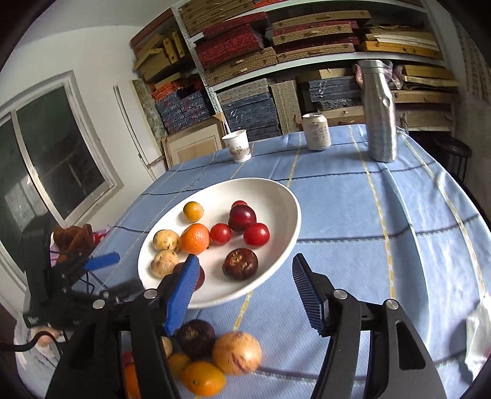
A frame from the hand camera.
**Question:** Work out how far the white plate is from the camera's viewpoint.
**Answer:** about 27.5 cm

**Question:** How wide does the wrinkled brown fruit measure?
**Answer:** about 3.9 cm

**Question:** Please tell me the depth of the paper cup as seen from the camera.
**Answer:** about 52.0 cm

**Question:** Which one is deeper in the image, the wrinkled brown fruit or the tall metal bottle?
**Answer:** the tall metal bottle

